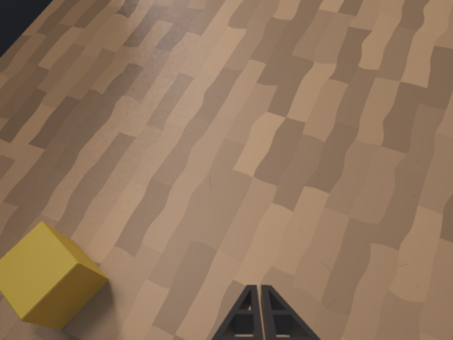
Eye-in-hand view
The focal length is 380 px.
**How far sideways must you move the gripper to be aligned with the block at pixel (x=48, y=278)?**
0.105 m to the left.

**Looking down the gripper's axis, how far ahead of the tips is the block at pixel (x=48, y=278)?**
0.060 m or so.

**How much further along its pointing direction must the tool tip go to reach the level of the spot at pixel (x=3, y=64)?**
0.240 m forward.

